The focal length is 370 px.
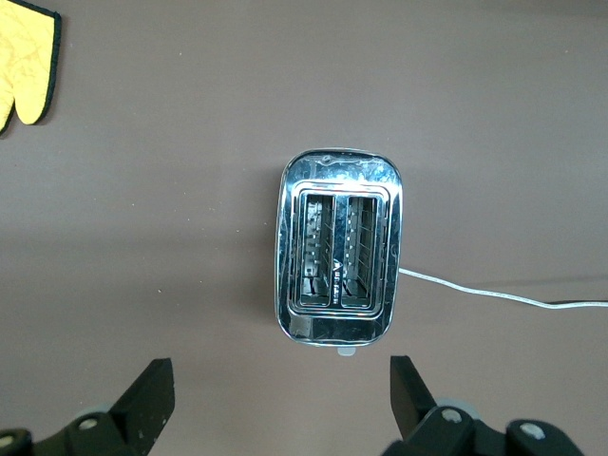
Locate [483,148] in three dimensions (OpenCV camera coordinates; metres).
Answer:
(0.305, -0.140, 0.631)

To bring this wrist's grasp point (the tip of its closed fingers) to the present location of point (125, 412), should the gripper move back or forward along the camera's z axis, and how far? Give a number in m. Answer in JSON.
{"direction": "back", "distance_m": 0.050}

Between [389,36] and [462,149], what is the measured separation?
0.227 meters

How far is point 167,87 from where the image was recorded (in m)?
0.609

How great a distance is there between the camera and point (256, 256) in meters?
0.637

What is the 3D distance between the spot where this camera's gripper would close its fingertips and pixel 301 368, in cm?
52.7

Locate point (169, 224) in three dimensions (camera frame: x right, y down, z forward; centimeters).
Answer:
(-23.3, -0.8, 62.6)

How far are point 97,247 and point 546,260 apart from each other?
787 millimetres

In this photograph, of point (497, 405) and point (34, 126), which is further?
point (497, 405)

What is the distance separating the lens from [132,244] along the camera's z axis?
0.627 m

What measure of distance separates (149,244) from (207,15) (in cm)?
39.5

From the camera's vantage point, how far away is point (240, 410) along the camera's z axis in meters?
0.660

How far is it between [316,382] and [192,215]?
369mm

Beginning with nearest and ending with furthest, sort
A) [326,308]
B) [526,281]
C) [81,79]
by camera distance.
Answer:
[326,308], [81,79], [526,281]

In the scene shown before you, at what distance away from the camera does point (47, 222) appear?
0.618 meters

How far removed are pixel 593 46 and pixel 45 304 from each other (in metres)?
1.040

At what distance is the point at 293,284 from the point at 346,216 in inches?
4.29

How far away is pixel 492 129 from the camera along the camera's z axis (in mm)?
628

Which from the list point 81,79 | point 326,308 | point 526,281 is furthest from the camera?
point 526,281

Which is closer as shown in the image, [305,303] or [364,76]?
[305,303]

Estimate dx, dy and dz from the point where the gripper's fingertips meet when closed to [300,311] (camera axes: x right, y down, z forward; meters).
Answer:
(0.004, 0.044, 0.303)

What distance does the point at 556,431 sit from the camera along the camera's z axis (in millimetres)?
96

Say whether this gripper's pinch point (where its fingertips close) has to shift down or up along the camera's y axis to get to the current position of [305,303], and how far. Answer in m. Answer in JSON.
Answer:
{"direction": "down", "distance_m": 0.035}

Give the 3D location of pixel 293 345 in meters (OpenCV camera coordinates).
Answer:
(-0.023, 0.206, 0.652)

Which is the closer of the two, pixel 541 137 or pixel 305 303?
pixel 305 303

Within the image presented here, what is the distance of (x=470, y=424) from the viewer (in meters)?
0.101

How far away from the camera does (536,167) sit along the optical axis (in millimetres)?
635
